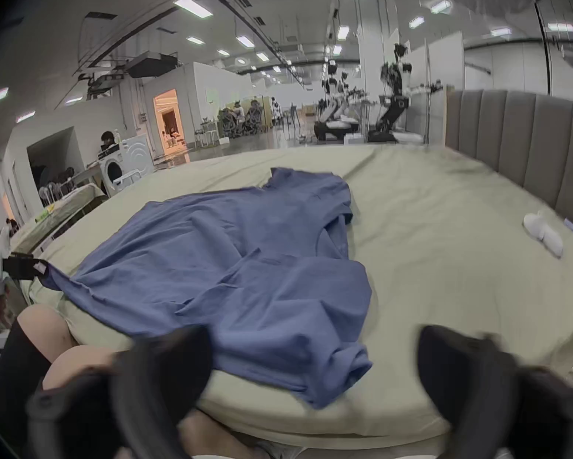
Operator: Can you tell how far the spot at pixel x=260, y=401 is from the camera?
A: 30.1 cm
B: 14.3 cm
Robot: B
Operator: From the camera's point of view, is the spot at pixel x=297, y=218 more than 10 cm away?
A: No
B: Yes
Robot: B
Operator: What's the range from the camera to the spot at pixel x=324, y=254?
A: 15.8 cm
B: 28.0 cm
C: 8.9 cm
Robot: B
